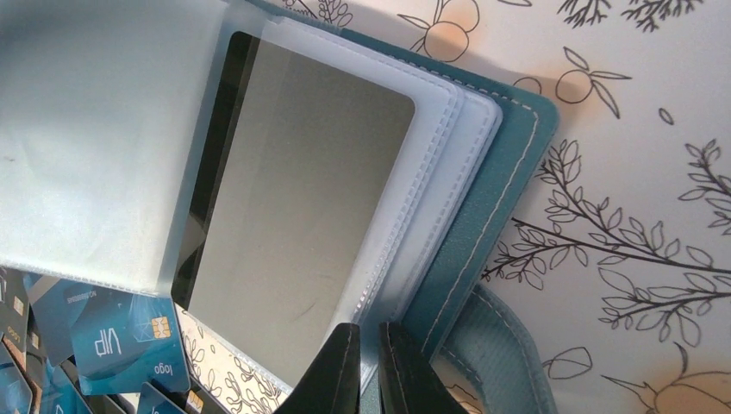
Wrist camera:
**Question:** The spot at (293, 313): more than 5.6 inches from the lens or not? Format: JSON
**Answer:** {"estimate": false}

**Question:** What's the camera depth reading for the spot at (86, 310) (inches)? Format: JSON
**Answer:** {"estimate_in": 7.0}

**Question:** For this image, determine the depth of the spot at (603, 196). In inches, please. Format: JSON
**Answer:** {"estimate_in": 2.9}

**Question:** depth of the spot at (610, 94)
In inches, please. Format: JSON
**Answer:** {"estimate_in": 2.8}

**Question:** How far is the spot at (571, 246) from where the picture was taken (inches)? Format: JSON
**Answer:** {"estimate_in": 3.1}

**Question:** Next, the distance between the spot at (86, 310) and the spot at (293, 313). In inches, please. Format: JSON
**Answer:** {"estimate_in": 5.6}

